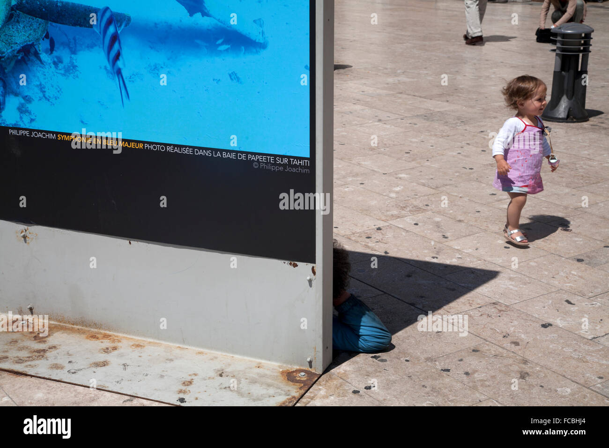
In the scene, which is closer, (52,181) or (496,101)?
(52,181)

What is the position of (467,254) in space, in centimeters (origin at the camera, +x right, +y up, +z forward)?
(130, -24, 539)

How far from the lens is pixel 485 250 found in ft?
17.9

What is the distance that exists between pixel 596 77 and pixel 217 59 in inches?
419

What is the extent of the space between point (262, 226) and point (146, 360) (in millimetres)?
1120

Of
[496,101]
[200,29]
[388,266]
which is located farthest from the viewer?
[496,101]

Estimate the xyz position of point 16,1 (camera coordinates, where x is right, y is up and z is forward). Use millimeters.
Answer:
(-1712, 1322, 4008)

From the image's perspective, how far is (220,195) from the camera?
3.76 meters

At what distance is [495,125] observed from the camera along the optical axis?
9195mm

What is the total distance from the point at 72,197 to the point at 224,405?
1638mm

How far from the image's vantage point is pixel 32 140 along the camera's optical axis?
4.19m

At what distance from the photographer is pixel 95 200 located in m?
4.13

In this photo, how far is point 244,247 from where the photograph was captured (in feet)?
12.4

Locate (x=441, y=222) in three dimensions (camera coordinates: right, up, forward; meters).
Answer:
(1.22, 0.01, 6.01)

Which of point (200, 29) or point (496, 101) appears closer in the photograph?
point (200, 29)

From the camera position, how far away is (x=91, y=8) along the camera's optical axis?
3.79 meters

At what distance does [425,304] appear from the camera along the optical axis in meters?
4.61

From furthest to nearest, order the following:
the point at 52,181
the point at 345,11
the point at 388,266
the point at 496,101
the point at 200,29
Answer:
the point at 345,11 → the point at 496,101 → the point at 388,266 → the point at 52,181 → the point at 200,29

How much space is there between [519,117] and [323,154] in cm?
275

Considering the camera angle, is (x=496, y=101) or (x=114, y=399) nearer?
(x=114, y=399)

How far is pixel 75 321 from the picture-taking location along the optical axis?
4.47 meters

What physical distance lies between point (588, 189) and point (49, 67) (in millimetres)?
5205
